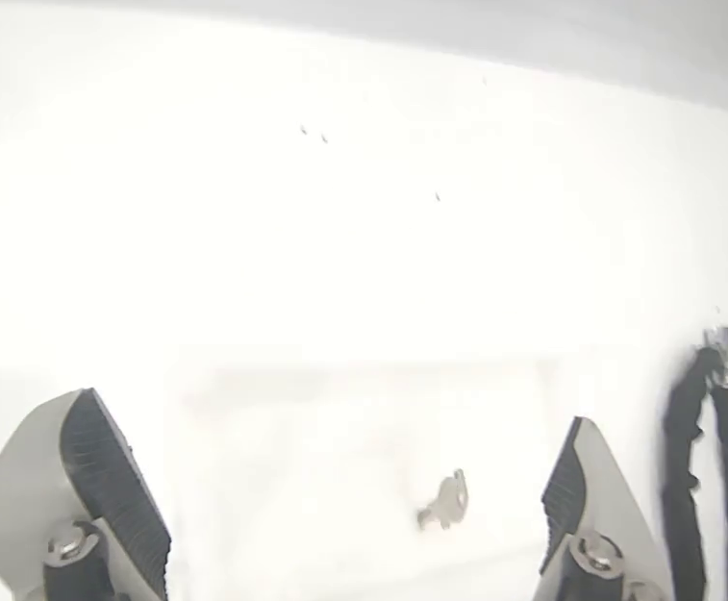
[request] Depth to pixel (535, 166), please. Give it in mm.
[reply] 394
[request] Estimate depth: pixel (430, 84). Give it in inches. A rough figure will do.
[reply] 15
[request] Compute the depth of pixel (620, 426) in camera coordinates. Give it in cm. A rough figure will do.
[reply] 35
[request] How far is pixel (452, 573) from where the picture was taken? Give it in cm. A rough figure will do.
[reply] 25
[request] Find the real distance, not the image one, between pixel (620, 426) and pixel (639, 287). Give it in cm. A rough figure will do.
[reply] 12
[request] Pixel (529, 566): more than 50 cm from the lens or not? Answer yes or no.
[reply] no
